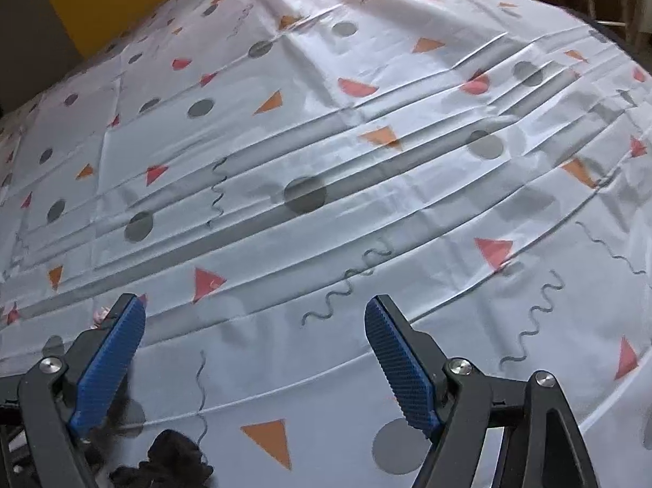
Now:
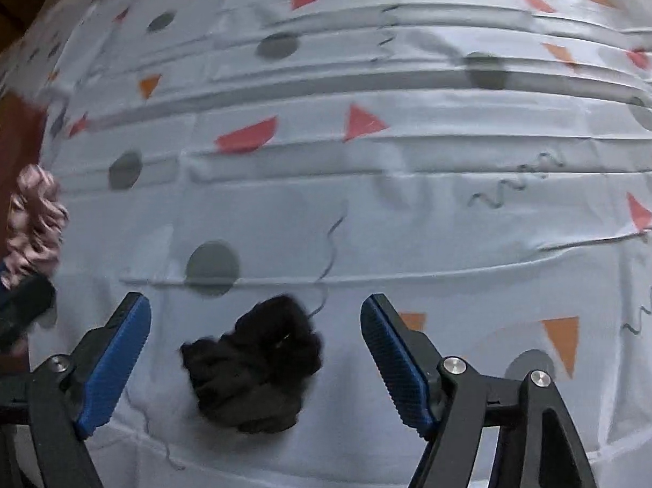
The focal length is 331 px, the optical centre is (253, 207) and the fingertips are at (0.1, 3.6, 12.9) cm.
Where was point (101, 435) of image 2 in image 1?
out of view
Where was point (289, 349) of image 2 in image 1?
[184, 465]
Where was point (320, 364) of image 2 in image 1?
[207, 473]
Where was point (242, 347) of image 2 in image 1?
[153, 468]
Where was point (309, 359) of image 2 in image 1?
[198, 470]
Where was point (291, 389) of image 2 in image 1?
out of view
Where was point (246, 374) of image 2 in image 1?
[155, 486]
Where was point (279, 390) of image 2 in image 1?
out of view
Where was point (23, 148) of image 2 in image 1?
out of view
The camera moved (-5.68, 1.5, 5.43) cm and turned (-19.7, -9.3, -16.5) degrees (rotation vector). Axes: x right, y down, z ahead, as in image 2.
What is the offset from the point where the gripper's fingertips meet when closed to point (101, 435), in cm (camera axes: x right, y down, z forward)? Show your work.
In image 1: out of view, so can't triangulate
Estimated depth ≈ 14.5 cm
Right of the camera ≈ -8.9 cm
Down from the camera ≈ 13.4 cm
Offset = (right, down, depth) - fingertips = (-8.9, 13.4, 14.5) - (0.1, 3.6, 12.9) = (-9.0, 9.8, 1.6) cm
Between the fingers? no
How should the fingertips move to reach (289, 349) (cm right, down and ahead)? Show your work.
In image 1: (184, 465)
Lens distortion: too large to triangulate
Estimated depth ≈ 11.8 cm
Right of the camera ≈ 1.4 cm
Down from the camera ≈ 5.4 cm
Offset = (right, down, depth) - fingertips = (1.4, 5.4, 11.8) - (0.1, 3.6, 12.9) = (1.3, 1.8, -1.1) cm
Between the fingers? maybe
